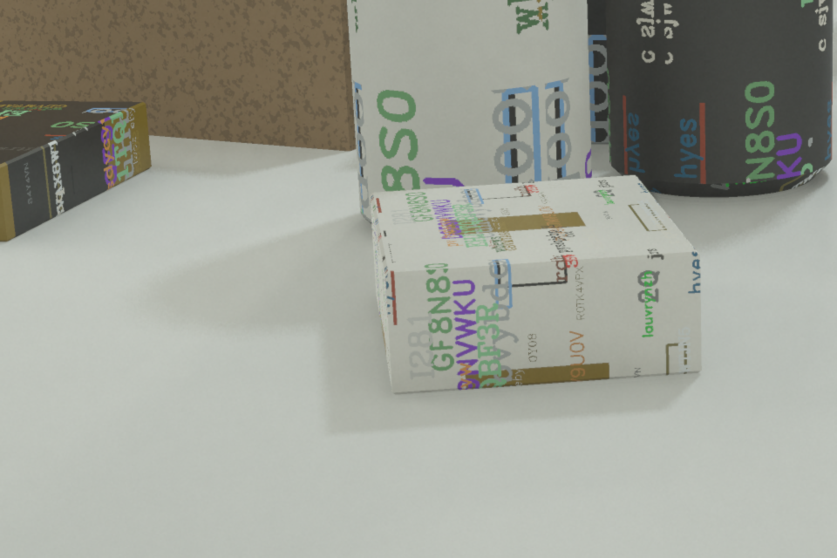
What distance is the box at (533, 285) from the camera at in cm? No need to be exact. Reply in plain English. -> Approximately 45 centimetres.
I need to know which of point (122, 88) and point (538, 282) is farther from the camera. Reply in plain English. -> Point (122, 88).
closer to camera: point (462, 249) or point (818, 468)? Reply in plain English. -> The nearer one is point (818, 468).
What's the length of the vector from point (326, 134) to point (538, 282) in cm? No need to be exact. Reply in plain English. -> Around 29 centimetres, point to point.
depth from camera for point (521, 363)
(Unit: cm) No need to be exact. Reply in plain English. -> It's roughly 45 centimetres from the lens.
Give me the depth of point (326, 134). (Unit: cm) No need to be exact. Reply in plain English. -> Its depth is about 73 centimetres.
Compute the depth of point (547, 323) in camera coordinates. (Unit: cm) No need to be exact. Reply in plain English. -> Roughly 45 centimetres from the viewpoint.
